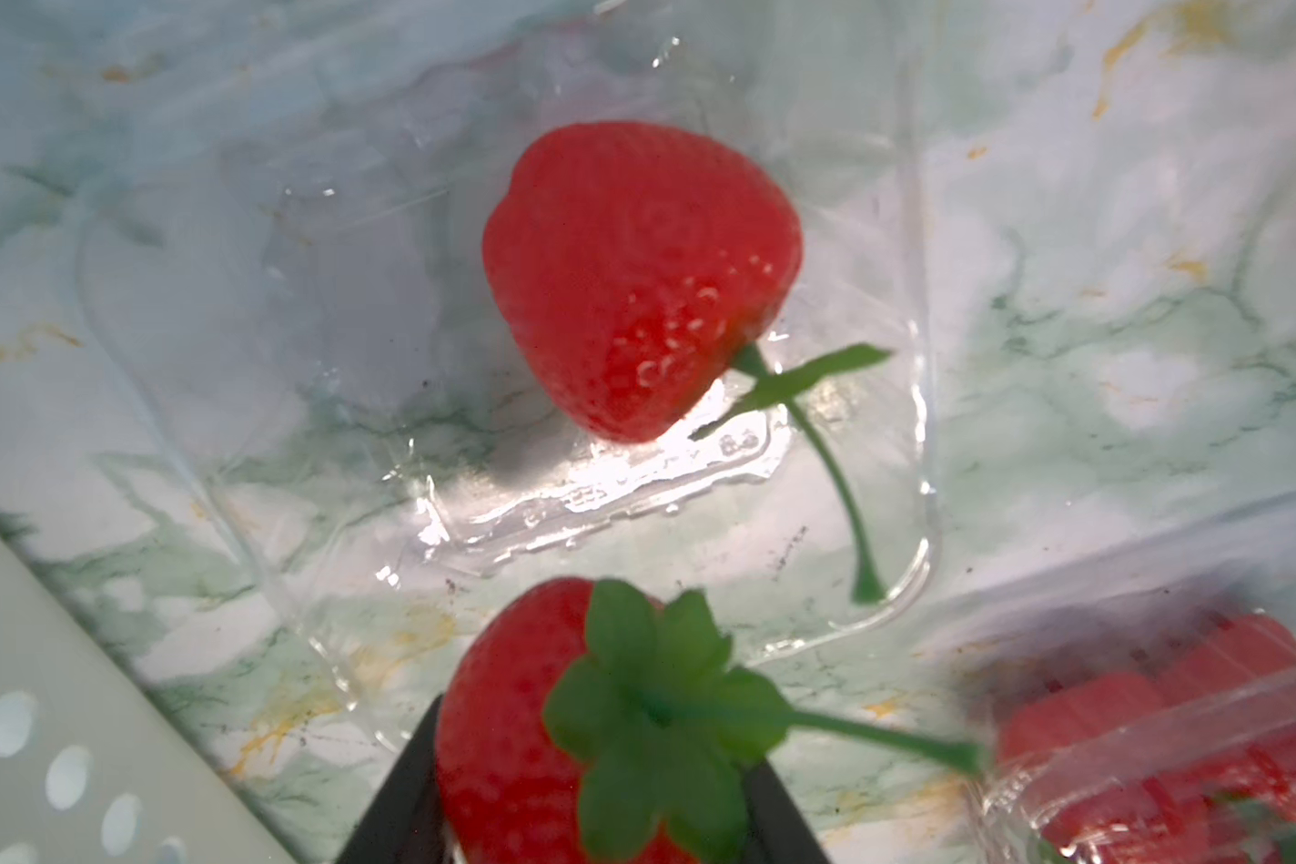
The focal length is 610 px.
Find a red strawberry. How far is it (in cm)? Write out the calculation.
Position in the image: (641, 248)
Edge pixels: (522, 156), (733, 357)
Size in pixels = √((733 - 522)² + (357 - 156)²) = 291 px
Actual size ≈ 4.1 cm
Distance = focal length · actual size / size in pixels = 610 · 4.1 / 291 = 8.6 cm
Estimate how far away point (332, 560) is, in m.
0.13
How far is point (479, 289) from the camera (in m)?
0.11
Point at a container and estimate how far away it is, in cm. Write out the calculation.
Position in the image: (282, 297)
Edge pixels: (119, 379), (919, 213)
Size in pixels = √((919 - 119)² + (379 - 213)²) = 817 px
Actual size ≈ 14.3 cm
Distance = focal length · actual size / size in pixels = 610 · 14.3 / 817 = 10.7 cm
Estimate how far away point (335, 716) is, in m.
0.15
